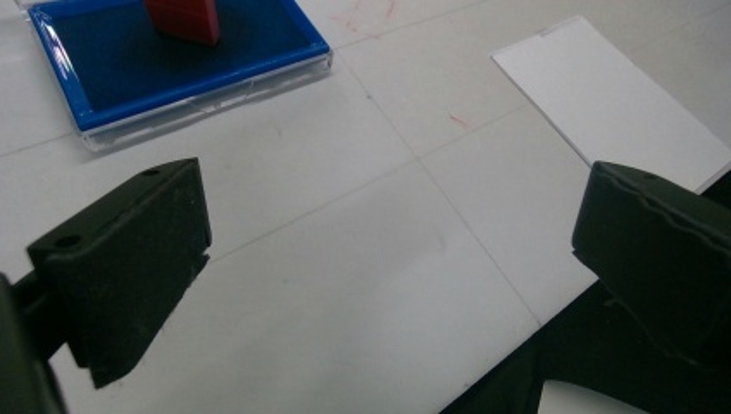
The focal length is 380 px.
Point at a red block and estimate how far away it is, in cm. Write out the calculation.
Position in the image: (183, 18)
Endpoints: (152, 22), (218, 22)
Apparent size = 218 − 152 = 66 px
Real size ≈ 3.4 cm
Depth = focal length × real size / apparent size = 380 × 3.4 / 66 = 19.6 cm
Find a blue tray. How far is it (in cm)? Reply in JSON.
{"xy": [128, 71], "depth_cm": 18.8}
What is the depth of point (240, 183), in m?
0.188
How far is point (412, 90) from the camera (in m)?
0.236
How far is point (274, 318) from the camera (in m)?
0.162
